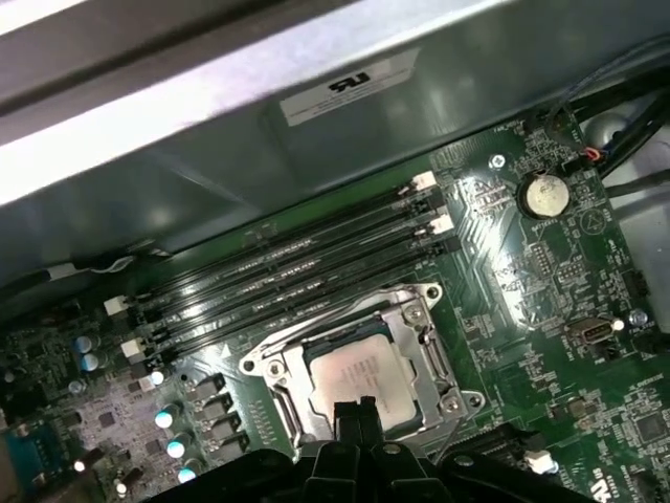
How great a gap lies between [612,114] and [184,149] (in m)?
0.224

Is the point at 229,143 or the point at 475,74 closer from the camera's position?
the point at 229,143

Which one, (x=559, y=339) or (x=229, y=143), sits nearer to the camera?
(x=229, y=143)

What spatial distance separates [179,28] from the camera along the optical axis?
4.9 cm

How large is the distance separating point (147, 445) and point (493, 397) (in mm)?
169

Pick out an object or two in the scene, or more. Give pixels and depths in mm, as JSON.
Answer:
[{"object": "cpu cover", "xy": [431, 351], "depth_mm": 192}]

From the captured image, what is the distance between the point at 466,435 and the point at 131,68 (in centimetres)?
20.3

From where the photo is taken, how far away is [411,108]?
0.123m

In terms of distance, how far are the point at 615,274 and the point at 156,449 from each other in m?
0.237

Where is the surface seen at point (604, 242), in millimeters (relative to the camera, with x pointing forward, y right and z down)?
(198, 131, -6)

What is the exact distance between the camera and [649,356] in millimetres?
198

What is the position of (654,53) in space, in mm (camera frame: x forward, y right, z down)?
(185, 145, -91)

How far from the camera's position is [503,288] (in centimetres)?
19.9

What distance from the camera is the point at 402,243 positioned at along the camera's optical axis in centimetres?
19.5

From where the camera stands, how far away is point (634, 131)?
0.205m

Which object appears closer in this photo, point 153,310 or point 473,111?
point 473,111

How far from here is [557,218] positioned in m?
0.198

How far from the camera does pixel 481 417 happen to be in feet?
0.651
